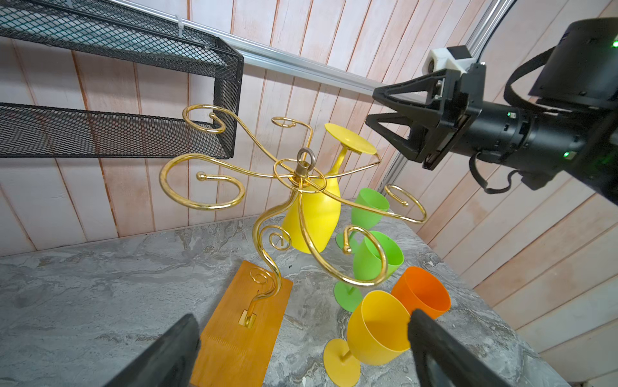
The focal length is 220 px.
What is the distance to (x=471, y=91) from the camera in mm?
199

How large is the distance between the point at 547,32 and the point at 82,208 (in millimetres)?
1109

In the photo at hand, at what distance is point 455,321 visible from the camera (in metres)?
0.55

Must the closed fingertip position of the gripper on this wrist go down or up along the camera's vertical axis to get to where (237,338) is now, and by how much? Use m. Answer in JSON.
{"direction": "down", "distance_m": 0.168}

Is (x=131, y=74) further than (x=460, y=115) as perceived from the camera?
Yes

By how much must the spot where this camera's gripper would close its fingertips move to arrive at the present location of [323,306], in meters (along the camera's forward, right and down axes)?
(0.373, 0.042, 0.169)

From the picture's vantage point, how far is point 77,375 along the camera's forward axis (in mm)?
288

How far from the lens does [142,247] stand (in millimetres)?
440

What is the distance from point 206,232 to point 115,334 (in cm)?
22.7

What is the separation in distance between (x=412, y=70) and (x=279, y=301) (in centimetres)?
67.4

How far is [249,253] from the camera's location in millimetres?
509

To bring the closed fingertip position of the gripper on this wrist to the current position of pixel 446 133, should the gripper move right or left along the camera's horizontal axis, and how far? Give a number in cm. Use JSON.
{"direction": "right", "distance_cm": 14.5}

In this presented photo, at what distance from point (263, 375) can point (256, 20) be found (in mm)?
544

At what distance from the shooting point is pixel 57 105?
30.6 cm

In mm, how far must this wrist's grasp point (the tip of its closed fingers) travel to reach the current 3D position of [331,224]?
220

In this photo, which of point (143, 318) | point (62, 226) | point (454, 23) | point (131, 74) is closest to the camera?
point (131, 74)

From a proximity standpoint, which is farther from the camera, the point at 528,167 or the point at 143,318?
the point at 143,318

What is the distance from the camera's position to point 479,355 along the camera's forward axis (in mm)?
502

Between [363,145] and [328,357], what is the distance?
0.36 metres

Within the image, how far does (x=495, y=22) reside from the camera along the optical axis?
604mm

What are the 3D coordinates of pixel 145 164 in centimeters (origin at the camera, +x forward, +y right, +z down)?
(40.9, -29.9, -6.0)

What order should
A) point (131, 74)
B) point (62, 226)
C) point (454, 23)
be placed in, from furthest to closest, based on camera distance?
point (454, 23) → point (62, 226) → point (131, 74)

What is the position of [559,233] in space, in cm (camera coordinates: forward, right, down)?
(56.4, 66.9, 8.5)

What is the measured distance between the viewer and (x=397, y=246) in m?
0.44

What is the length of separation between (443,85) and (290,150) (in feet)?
1.30

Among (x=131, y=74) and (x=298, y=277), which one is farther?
(x=298, y=277)

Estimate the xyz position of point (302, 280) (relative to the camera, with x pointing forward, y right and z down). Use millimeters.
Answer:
(501, -2, 179)
